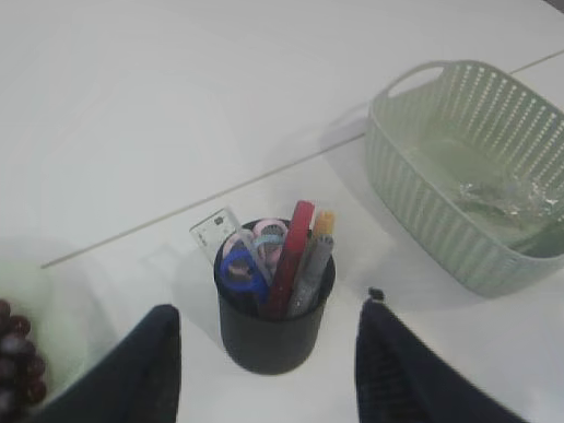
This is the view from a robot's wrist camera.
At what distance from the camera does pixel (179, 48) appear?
~0.66 m.
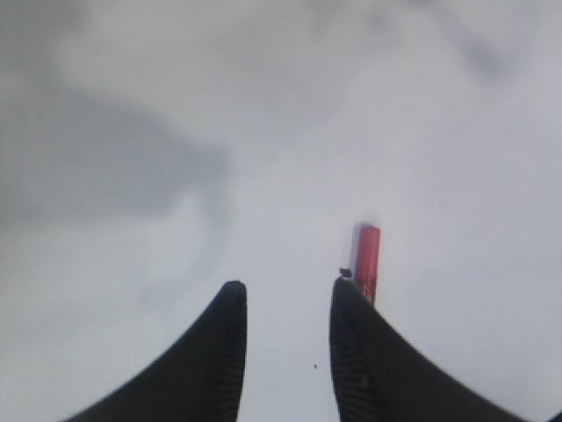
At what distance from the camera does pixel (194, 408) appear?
~0.06 m.
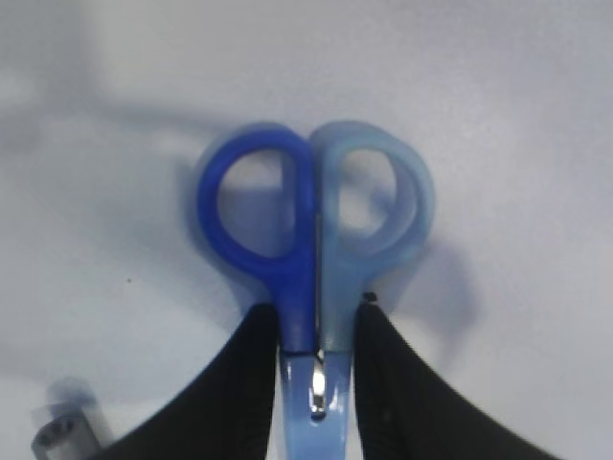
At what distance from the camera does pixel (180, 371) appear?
~0.12 m.
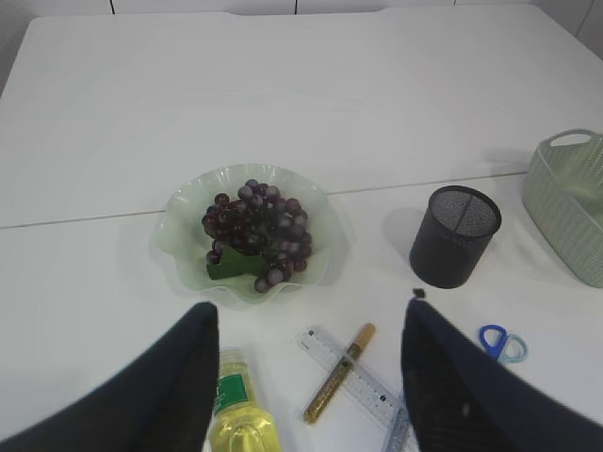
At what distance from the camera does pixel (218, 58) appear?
~0.92 m.
